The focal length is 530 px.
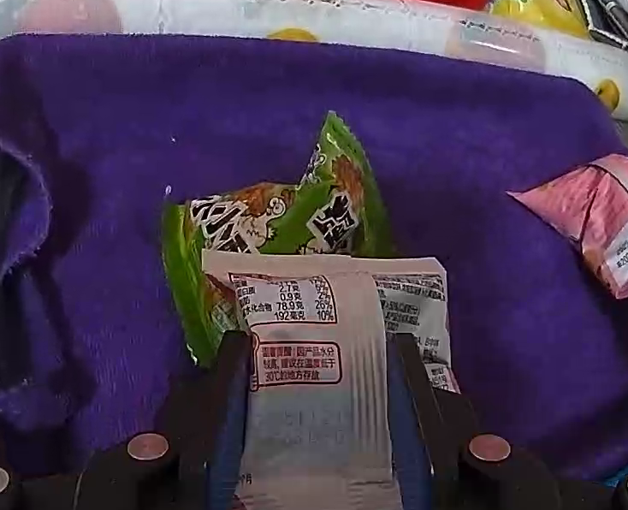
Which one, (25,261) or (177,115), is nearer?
(25,261)

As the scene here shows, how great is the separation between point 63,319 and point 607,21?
18.31 inches

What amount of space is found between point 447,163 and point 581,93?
125mm

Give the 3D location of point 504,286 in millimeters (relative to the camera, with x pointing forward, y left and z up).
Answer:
(227, -86, -15)

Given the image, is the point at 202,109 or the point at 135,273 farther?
the point at 202,109

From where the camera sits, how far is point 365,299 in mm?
127

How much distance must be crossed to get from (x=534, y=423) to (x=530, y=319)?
0.05 metres

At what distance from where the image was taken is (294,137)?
23.0cm

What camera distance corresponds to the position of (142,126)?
0.20 metres

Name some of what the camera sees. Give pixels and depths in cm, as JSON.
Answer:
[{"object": "green packet", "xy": [279, 230], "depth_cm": 15.0}, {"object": "white snack packet", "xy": [319, 385], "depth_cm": 11.6}]

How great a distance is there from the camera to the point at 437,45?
0.25 m

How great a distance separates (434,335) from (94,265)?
114mm

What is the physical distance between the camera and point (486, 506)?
69 millimetres

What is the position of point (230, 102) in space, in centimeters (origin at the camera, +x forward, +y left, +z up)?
(22.0, 3.6, 6.6)

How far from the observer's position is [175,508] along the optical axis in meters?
0.07

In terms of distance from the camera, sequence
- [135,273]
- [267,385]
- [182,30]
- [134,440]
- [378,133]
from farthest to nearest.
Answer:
[378,133] > [182,30] > [135,273] > [267,385] > [134,440]

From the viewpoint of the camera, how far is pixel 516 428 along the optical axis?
192mm

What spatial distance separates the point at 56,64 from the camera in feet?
0.58
